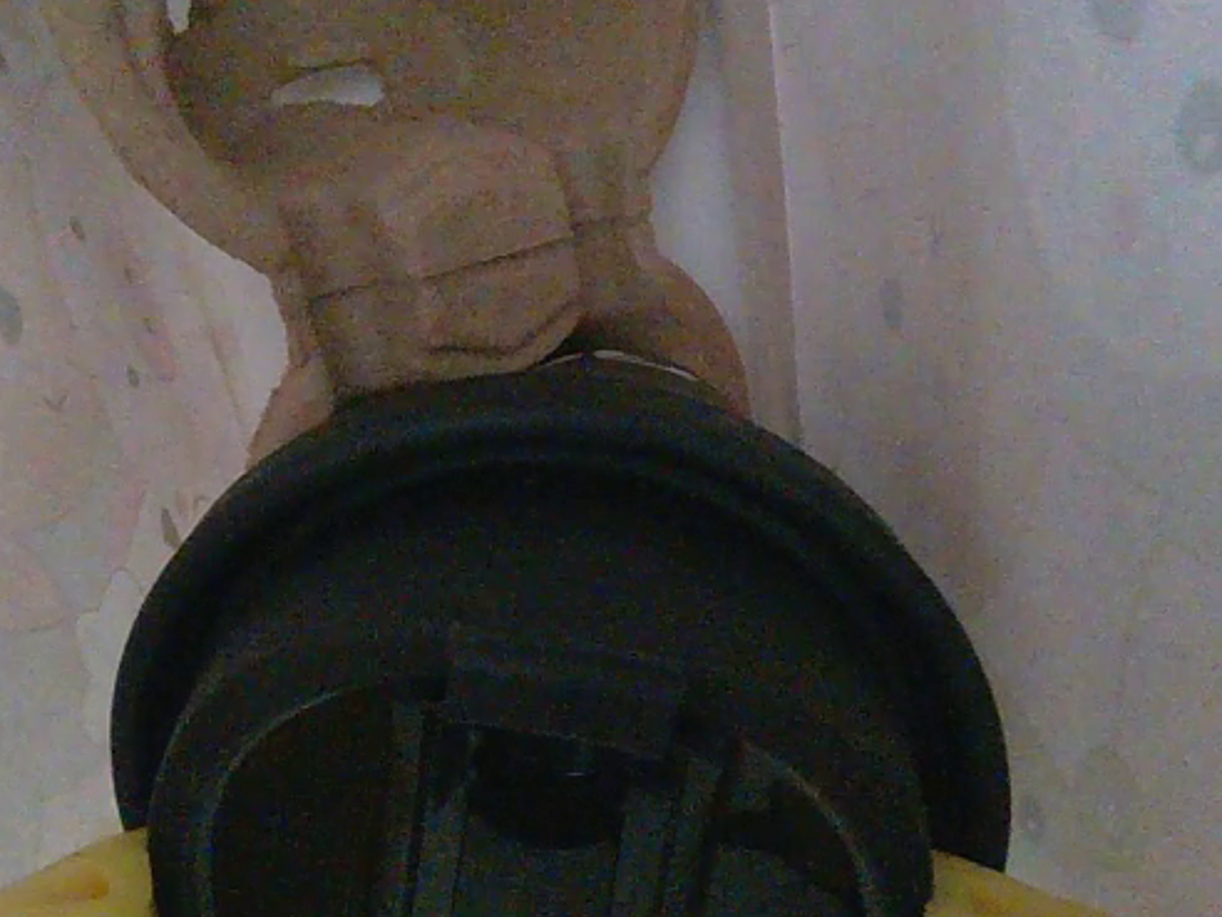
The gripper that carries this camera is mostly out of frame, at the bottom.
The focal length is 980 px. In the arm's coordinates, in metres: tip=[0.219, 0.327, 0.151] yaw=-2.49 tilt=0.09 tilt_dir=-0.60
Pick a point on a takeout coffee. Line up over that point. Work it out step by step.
Takeout coffee: at (565, 801)
Where the gripper would land: (545, 903)
Error right in the image ~ 0.001 m
Error up in the image ~ 0.017 m
Image right, in the arm's axes = (cos(yaw), sin(yaw)) = (cos(-2.49), sin(-2.49)) = (-0.795, -0.606)
Image up, in the arm's axes = (-sin(yaw), cos(yaw)) = (0.606, -0.795)
Move = error right * image right + error up * image up = 0.001 * (-0.795, -0.606) + 0.017 * (0.606, -0.795) = (0.010, -0.014) m
Goal = tip + move = (0.219, 0.327) + (0.010, -0.014) = (0.229, 0.313) m
Length of the move = sqrt(0.010**2 + (-0.014)**2) = 0.017 m
Lined up to begin with (within 0.02 m)? 0.017 < 0.02, so yes
